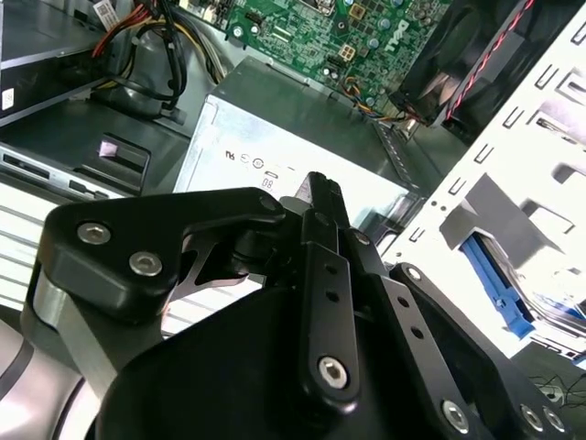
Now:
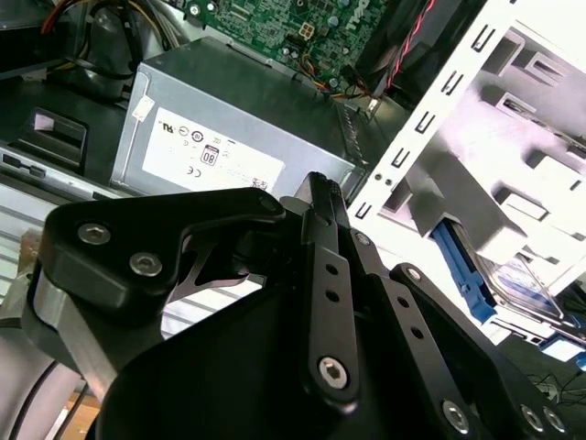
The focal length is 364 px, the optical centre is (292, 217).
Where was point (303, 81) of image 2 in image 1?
[339, 99]
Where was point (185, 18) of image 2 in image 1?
[226, 39]
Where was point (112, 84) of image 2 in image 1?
[151, 102]
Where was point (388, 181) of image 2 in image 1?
[443, 208]
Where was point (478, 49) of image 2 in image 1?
[541, 86]
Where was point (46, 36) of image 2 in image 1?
[95, 59]
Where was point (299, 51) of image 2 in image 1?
[338, 71]
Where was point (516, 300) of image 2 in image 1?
[553, 315]
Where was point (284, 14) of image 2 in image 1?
[325, 36]
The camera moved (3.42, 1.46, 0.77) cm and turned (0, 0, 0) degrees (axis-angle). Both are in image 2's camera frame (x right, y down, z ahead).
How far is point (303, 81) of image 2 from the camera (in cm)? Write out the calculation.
In image 1: (339, 99)
Lens distortion: small
Without the rotation = (339, 99) rotated by (0, 0, 0) degrees = (339, 99)
Parallax in x = 339 − 303 = 36 px
Pixels from centre = 339 − 292 = 47 px
Depth = (focal length × move right − pixels from centre × move ahead) ÷ parallax = (364 × 3.42 − 47 × 0.77) ÷ 36 = (1244.88 − 36.19) ÷ 36 = 1208.69 ÷ 36 = 33.6 cm
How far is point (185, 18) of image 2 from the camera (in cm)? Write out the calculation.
In image 1: (226, 39)
Lens distortion: small
Without the rotation = (226, 39) rotated by (0, 0, 0) degrees = (226, 39)
Parallax in x = 226 − 185 = 41 px
Pixels from centre = 226 − 292 = -66 px
Depth = (focal length × move right − pixels from centre × move ahead) ÷ parallax = (364 × 3.42 − (-66) × 0.77) ÷ 41 = (1244.88 − (-50.82)) ÷ 41 = 1295.7 ÷ 41 = 31.6 cm
